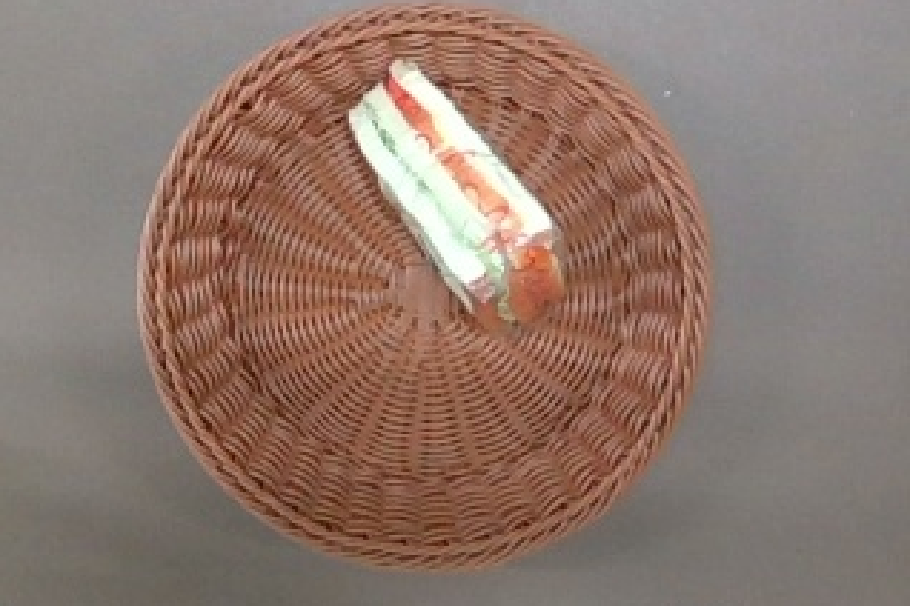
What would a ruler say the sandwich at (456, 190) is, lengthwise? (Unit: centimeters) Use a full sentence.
A ruler laid along the sandwich at (456, 190) would read about 14.4 cm.
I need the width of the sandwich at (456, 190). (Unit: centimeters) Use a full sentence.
The real width of the sandwich at (456, 190) is roughly 5.4 cm.
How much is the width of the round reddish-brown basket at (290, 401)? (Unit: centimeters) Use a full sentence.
From the image, the width of the round reddish-brown basket at (290, 401) is estimated at 29.2 cm.
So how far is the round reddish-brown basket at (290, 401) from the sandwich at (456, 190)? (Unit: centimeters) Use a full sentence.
The straight-line distance between the round reddish-brown basket at (290, 401) and the sandwich at (456, 190) is 17.1 cm.
